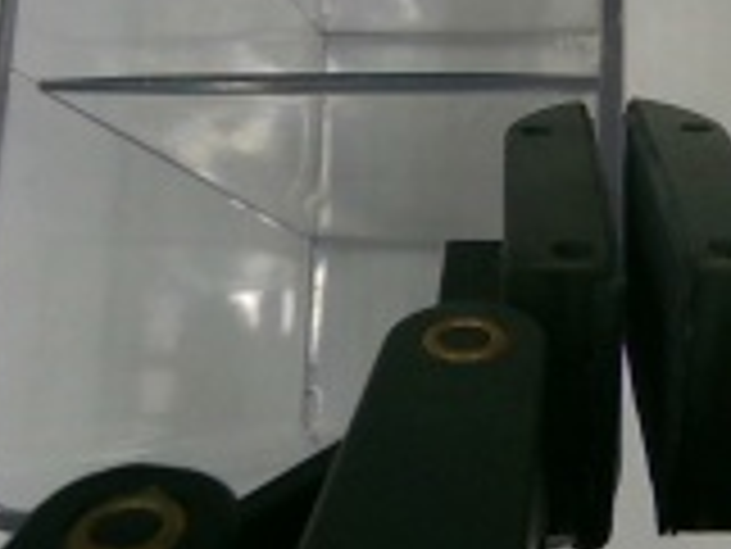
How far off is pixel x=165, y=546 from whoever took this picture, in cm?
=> It's roughly 6.4 centimetres from the lens.
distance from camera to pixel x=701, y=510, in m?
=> About 0.083 metres.
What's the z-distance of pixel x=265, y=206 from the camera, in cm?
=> Estimated at 20.3 centimetres.
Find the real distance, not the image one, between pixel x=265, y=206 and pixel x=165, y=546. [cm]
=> ~14.3 centimetres
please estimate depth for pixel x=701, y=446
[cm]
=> Approximately 8.1 centimetres.
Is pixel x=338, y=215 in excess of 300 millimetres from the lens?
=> nope
